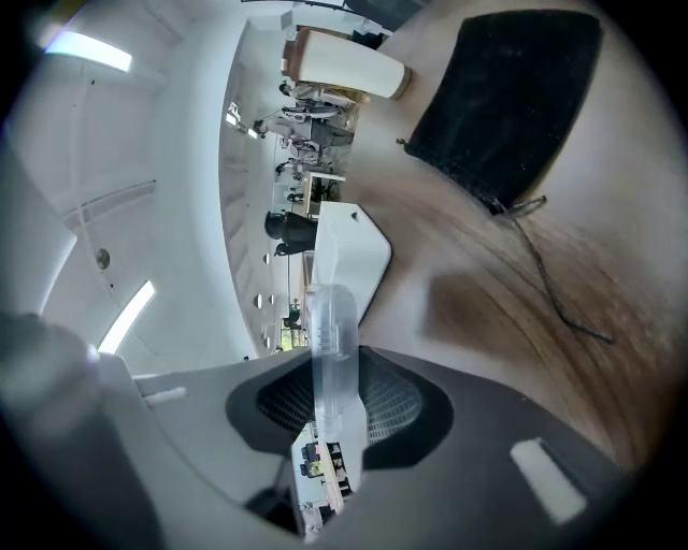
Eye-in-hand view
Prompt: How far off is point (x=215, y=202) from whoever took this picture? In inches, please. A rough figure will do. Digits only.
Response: 83

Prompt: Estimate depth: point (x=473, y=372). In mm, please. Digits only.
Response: 107

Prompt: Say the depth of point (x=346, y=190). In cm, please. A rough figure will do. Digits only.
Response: 47

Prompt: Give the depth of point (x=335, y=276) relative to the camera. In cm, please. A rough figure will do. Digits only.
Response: 24

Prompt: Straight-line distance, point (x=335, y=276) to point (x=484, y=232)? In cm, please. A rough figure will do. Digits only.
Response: 19

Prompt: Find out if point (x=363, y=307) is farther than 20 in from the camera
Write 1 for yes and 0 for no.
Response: 0

